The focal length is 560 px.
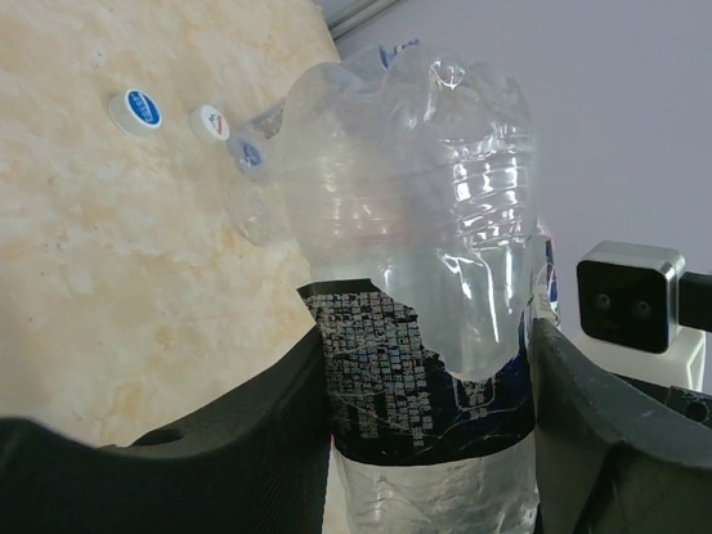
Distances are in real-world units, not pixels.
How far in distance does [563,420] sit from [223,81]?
51.1 centimetres

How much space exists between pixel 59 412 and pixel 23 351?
0.031 m

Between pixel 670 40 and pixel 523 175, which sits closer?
pixel 523 175

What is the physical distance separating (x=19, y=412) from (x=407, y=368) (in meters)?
0.217

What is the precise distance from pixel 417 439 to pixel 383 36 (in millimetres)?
895

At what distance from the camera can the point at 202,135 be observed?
1.496 feet

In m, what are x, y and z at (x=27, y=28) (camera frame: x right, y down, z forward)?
(-0.192, -0.141, 0.355)

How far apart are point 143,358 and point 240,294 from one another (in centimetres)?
10.5

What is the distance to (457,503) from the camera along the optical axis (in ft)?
0.373

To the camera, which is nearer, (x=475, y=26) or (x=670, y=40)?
(x=670, y=40)

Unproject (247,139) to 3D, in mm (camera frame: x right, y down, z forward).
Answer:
(-94, -113, 511)

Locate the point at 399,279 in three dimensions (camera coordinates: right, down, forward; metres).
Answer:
(0.009, 0.003, 0.111)

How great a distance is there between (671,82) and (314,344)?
0.782 metres

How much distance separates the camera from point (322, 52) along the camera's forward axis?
2.642 ft

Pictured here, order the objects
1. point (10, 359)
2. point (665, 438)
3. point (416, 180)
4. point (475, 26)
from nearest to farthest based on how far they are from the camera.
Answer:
point (665, 438) → point (416, 180) → point (10, 359) → point (475, 26)

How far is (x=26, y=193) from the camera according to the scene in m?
0.306

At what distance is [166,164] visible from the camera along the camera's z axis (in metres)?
0.410

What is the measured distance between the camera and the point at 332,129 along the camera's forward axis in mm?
116

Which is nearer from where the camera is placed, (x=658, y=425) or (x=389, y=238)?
(x=658, y=425)

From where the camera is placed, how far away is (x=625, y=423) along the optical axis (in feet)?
0.233

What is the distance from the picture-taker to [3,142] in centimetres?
30.9

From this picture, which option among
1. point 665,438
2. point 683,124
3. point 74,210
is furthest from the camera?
point 683,124

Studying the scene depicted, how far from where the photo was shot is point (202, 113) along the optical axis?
452 mm
